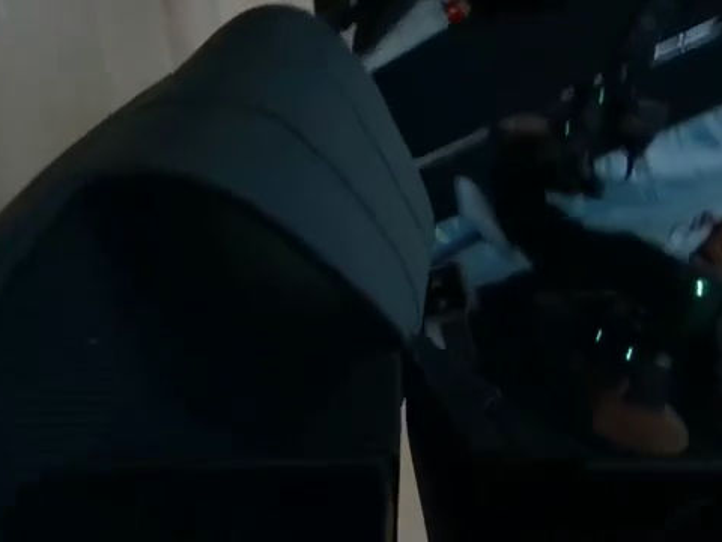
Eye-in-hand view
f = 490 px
pixel column 721, row 158 observed depth: 169 centimetres
pixel column 75, row 333 camera depth: 12 centimetres
range to pixel column 106, row 365: 12 centimetres
pixel column 442, row 133 depth (from camera): 208 centimetres
pixel column 75, row 333–pixel column 106, row 365 distance: 1 centimetre
pixel column 721, row 158 distance from pixel column 715, row 121: 13 centimetres
